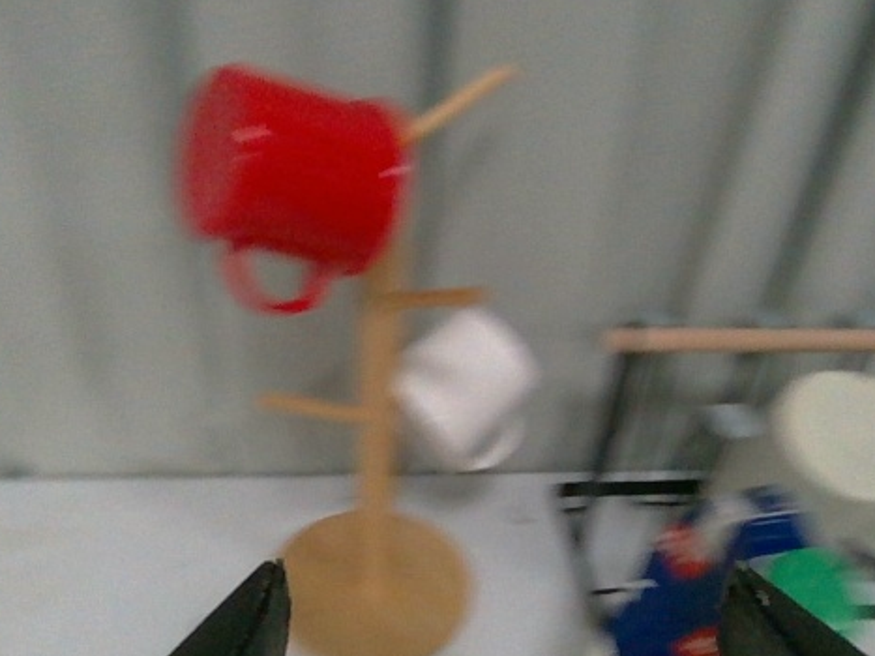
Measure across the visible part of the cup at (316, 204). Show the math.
Physical size ≈ 9.1 cm
Endpoints: (180, 169), (394, 225)
Apparent size = √((394 − 180)² + (225 − 169)²) = 221 px
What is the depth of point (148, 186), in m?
0.391
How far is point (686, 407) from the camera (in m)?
0.509
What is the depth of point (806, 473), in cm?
36.7
